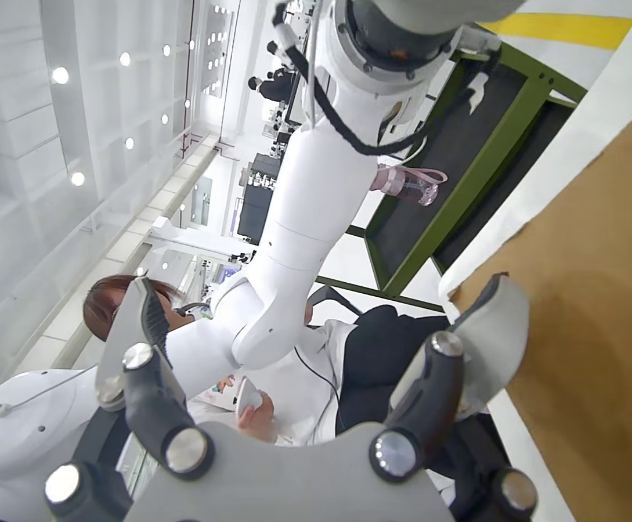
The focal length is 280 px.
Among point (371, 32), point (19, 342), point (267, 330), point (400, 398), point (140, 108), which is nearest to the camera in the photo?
point (400, 398)

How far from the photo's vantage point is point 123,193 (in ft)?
16.096

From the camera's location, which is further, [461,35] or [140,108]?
[140,108]

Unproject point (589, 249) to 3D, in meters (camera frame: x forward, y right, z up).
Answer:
(0.220, 0.225, 0.010)

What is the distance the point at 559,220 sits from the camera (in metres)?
0.254

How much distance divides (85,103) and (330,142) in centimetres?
557.2

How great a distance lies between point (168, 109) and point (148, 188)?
1.750 m

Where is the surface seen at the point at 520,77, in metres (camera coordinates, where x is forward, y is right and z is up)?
(0.505, 0.391, 0.350)

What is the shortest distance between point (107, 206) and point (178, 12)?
4.093 m

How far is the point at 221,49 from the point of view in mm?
5591

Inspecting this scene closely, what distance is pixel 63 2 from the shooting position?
3036mm

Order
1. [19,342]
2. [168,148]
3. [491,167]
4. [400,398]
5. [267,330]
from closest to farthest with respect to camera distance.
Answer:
[400,398]
[267,330]
[491,167]
[19,342]
[168,148]

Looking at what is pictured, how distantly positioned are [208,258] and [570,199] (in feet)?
18.945

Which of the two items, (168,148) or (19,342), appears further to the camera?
(168,148)

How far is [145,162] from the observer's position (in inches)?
209.40

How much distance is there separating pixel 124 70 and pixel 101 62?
0.482m

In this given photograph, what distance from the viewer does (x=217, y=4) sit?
516.5 centimetres

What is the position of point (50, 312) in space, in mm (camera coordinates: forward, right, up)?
(3941, -4164, -801)

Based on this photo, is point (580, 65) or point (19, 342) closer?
point (580, 65)

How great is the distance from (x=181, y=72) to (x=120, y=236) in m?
3.715

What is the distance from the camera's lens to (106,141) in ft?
14.355

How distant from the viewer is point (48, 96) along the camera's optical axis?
3317mm

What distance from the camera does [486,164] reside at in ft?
1.860
